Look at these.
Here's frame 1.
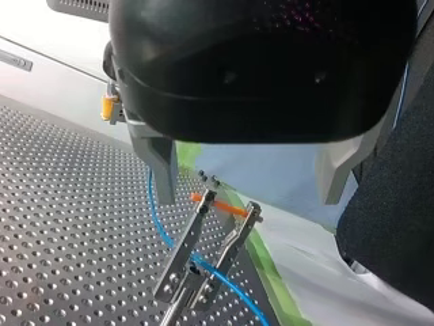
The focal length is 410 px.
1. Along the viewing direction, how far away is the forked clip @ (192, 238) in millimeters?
199 mm
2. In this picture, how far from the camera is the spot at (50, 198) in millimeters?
475 mm
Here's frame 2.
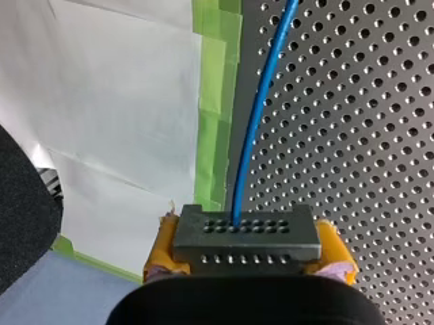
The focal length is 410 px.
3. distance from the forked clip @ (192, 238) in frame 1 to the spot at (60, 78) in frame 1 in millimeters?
1103 mm
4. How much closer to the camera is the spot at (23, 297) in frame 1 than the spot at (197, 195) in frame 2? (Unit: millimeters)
216 mm
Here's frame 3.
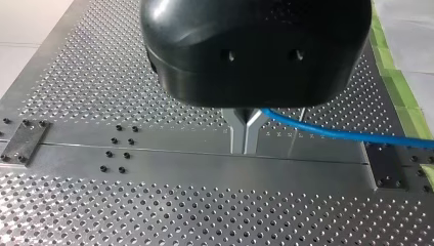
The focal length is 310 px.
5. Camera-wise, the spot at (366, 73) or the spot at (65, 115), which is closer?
the spot at (65, 115)
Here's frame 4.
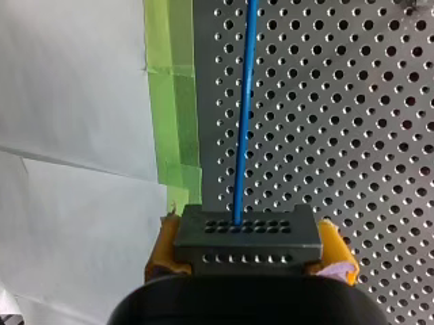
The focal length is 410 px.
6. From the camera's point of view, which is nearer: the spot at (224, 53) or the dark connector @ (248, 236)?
the dark connector @ (248, 236)
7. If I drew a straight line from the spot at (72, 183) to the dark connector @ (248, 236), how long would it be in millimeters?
423 mm
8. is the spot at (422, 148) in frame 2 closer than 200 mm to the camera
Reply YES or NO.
NO
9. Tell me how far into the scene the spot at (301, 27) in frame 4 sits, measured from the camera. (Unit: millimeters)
350 mm
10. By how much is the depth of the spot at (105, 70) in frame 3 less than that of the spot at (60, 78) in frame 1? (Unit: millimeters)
491 mm
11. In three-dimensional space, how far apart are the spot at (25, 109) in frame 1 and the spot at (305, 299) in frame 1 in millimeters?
570 mm
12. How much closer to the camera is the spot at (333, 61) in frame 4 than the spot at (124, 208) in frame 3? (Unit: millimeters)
125 mm
